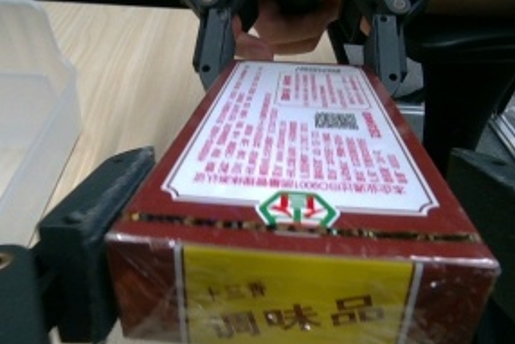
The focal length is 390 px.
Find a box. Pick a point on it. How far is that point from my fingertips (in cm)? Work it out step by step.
Where the fingertips would meet: at (299, 172), depth ~ 11.4 cm
Box: at (296, 247), depth ~ 5.7 cm
Forward = object depth - fingertip depth = 5.7 - 11.4 = -5.7 cm
Right of the fingertips ~ -0.5 cm
Down from the fingertips ~ 0.7 cm
Distance = sqrt(forward**2 + right**2 + down**2) = sqrt((-5.7)**2 + (-0.5)**2 + 0.7**2) = 5.8 cm
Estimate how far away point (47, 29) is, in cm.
26.0
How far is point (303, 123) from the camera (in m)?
0.09
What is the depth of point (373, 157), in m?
0.08
